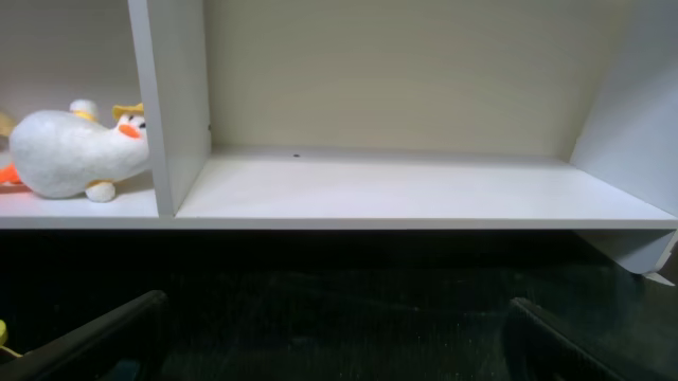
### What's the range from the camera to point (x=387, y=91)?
About 18.1 inches from the camera.

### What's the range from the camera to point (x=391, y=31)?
About 16.7 inches from the camera.

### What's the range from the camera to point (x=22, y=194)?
About 12.3 inches from the camera.

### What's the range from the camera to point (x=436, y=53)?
About 17.4 inches from the camera.

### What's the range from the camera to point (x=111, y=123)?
About 14.2 inches from the camera.

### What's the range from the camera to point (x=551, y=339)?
About 3.1 inches from the camera.

